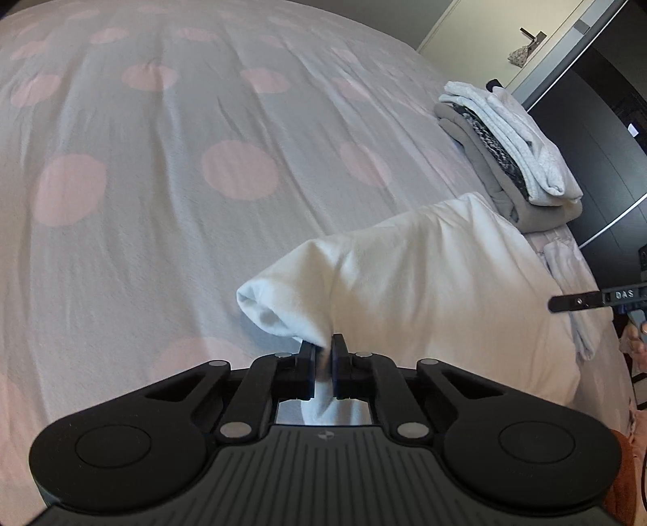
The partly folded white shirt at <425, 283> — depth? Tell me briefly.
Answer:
That's 22.2 cm.
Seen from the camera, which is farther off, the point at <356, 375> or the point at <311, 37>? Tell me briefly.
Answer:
That's the point at <311, 37>.
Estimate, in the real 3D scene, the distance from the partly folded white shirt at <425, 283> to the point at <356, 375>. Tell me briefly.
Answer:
approx 13.9 cm
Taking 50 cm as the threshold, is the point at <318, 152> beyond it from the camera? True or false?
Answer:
false
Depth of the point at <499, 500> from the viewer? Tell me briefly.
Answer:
Around 3.7 cm.
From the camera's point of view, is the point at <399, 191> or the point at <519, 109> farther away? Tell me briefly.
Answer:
The point at <519, 109>.
